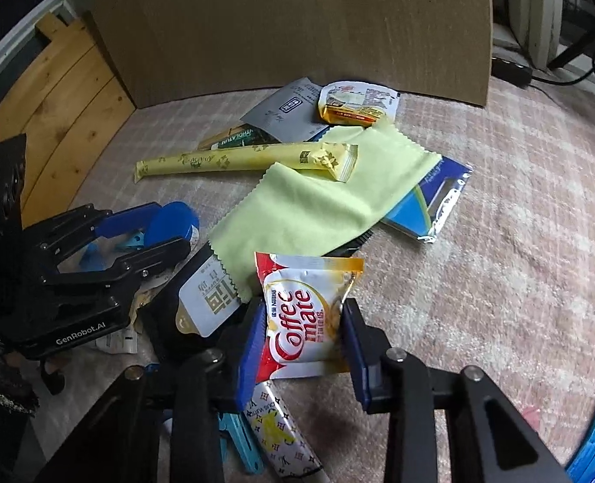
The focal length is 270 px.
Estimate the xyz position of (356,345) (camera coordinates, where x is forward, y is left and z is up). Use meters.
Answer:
(0.086, -0.020, -0.036)

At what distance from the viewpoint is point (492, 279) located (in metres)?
0.106

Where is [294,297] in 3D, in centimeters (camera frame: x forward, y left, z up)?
(11.9, 0.1, -2.5)

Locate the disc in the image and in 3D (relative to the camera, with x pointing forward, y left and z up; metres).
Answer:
[172, 222], at (0.179, 0.091, 0.014)

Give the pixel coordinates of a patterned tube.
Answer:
(284, 436)

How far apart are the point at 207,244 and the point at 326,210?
7.8 centimetres

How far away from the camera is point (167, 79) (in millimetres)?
300

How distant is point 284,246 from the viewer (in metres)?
0.140

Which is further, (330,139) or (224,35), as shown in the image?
(224,35)

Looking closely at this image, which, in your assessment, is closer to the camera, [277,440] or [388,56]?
[277,440]

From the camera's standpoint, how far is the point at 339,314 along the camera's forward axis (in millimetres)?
119

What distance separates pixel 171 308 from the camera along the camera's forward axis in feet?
0.499

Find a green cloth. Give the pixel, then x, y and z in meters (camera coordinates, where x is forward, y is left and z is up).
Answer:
(315,202), at (0.146, -0.010, 0.021)

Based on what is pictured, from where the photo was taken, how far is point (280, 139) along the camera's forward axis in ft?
0.574

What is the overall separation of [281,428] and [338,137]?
0.173 m

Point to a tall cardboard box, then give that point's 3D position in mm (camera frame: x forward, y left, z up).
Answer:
(302, 11), at (156, -3, 185)

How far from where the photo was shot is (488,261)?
0.110m

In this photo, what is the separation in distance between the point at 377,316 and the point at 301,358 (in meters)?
0.041

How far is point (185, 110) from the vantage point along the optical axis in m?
0.300

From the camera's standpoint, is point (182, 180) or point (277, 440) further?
point (182, 180)

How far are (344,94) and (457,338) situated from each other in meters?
0.179
